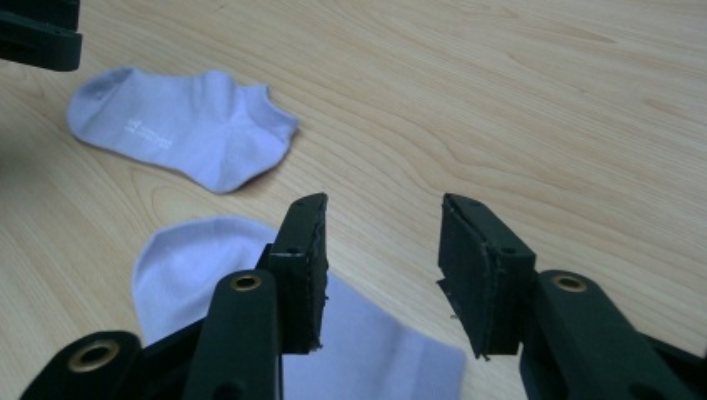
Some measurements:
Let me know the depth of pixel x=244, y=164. 8.7 inches.
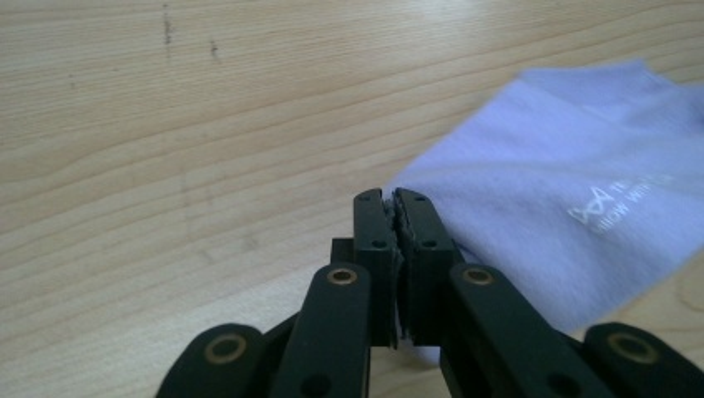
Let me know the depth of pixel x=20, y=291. 4.8 inches.
